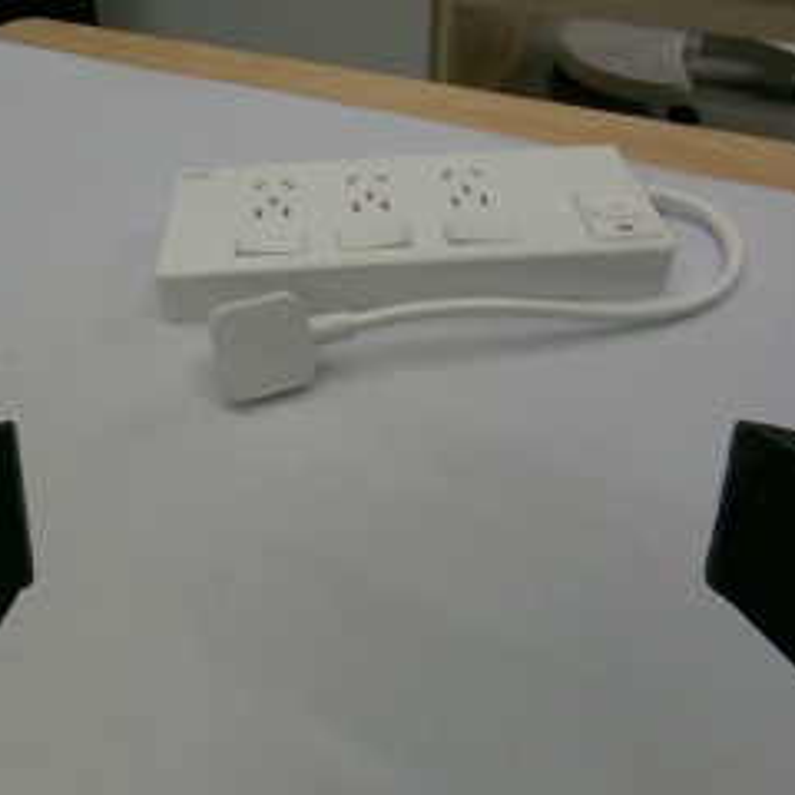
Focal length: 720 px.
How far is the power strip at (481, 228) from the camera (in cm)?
30.4
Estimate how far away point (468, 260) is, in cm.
29.2
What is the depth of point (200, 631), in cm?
21.2
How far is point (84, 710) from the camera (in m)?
0.198
